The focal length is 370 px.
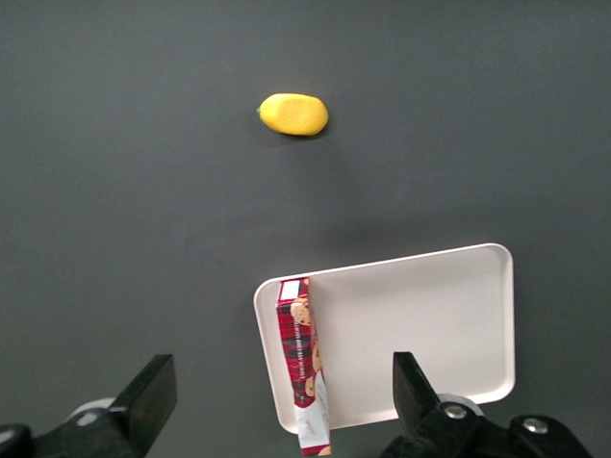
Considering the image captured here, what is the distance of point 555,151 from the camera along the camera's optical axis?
51.0 centimetres

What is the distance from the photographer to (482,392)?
58.9 centimetres

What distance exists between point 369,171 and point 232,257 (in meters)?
0.22

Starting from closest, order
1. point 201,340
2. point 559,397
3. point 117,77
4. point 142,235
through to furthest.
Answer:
point 117,77
point 142,235
point 201,340
point 559,397

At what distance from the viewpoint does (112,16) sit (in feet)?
1.50

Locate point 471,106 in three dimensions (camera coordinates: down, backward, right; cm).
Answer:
(-16.3, -49.4, 22.1)

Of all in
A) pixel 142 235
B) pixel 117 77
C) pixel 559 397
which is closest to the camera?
pixel 117 77

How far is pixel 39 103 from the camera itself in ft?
1.56

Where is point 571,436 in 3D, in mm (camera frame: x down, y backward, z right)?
(51, -91, 66)

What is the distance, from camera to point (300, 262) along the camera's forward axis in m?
0.53

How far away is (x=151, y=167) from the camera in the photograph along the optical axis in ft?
1.63

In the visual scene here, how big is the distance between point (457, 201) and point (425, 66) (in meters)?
0.18

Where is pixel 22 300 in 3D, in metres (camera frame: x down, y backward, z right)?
(0.102, -0.530, -0.402)

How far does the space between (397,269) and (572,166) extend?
28.1 cm

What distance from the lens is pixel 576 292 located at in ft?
1.83

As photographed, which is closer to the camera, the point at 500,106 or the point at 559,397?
the point at 500,106

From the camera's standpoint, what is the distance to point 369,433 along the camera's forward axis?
0.59 metres

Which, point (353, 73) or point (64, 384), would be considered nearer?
point (353, 73)

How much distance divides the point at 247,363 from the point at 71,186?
35.0 cm

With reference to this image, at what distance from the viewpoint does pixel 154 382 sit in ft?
0.42

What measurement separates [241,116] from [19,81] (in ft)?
0.90

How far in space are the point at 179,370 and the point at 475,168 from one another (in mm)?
522
